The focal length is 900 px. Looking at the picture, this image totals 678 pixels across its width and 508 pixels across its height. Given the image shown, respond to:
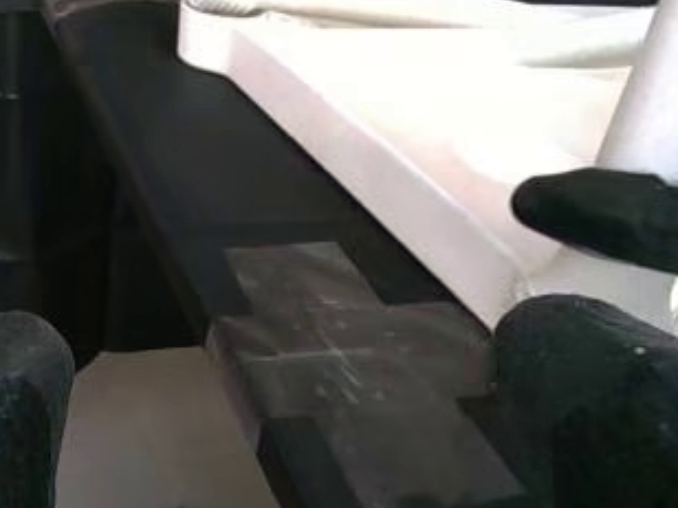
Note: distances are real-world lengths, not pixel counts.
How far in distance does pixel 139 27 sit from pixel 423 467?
0.420 m

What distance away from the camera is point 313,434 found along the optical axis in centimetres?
29.4

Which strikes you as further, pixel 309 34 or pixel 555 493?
pixel 309 34

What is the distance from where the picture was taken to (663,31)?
0.949 ft

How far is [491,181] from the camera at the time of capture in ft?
1.422

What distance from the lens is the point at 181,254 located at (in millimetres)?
374

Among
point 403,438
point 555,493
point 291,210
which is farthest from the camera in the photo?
point 291,210

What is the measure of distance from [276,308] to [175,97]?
0.685ft

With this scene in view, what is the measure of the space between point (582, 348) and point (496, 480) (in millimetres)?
212

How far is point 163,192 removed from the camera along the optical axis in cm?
41.5

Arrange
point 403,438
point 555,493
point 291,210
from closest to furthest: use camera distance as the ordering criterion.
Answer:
point 555,493 < point 403,438 < point 291,210

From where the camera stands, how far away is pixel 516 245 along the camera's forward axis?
37.0 centimetres

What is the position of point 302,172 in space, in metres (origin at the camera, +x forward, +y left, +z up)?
(0.463, 0.019, 0.042)

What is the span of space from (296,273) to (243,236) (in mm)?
35

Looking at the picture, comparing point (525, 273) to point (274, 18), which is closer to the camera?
point (525, 273)

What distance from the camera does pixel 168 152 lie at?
451 millimetres

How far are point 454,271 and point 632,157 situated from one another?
102 millimetres

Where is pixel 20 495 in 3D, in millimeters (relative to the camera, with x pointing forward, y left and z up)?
(76, 28, -21)

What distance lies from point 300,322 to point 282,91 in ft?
0.629

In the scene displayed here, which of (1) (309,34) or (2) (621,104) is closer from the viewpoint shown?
(2) (621,104)

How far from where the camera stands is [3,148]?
860 millimetres

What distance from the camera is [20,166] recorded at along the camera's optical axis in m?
0.866

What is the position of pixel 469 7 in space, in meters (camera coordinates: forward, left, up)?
(0.609, -0.086, 0.165)
